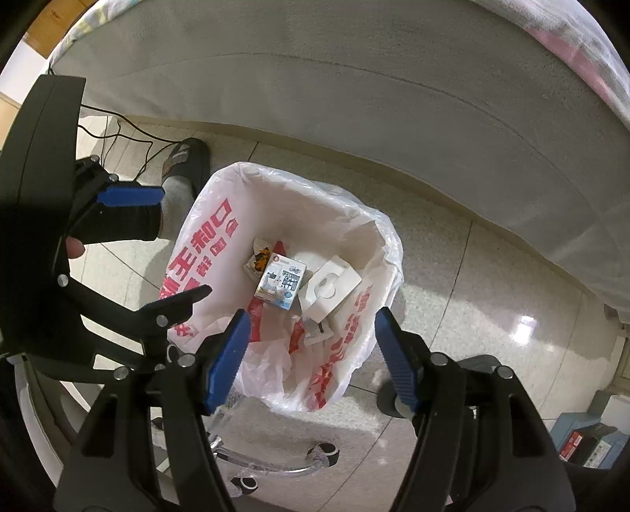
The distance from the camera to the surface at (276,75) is 15cm.
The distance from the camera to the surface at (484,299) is 41cm.
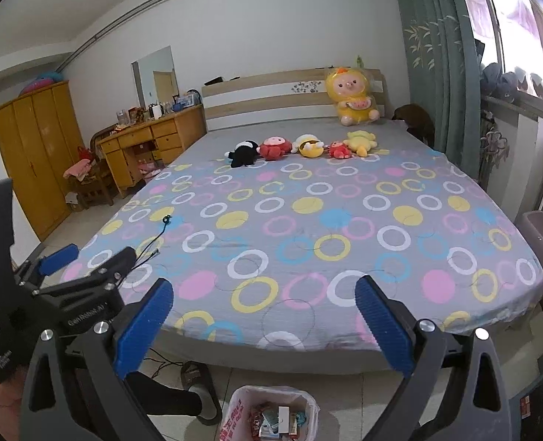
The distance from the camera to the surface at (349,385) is 62cm.
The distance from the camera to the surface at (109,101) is 213cm.
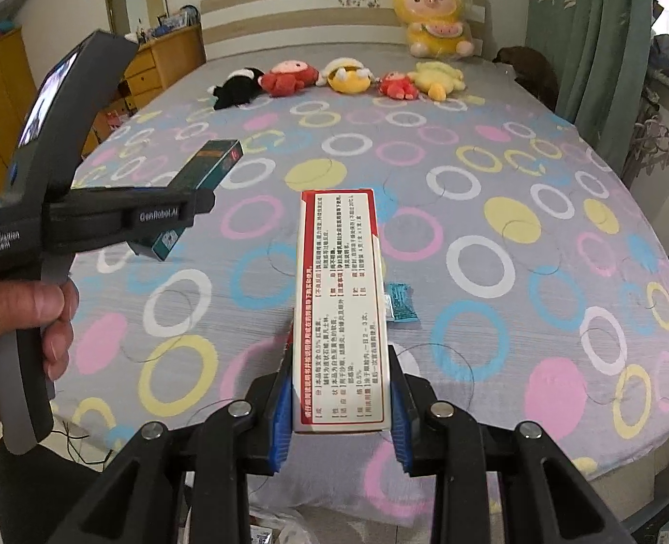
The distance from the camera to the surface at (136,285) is 38cm.
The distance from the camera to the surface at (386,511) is 21cm.
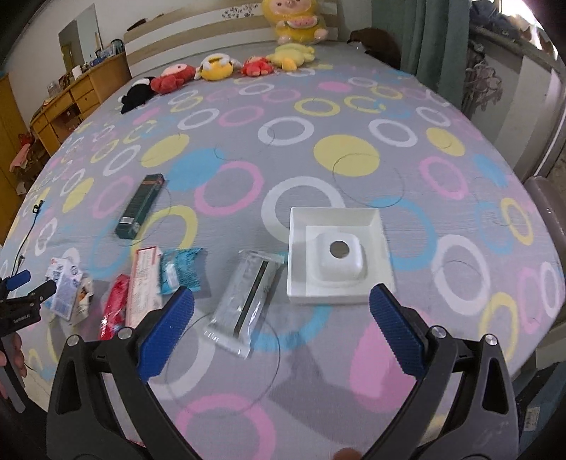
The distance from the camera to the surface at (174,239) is 25cm.
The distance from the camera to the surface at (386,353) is 16cm.
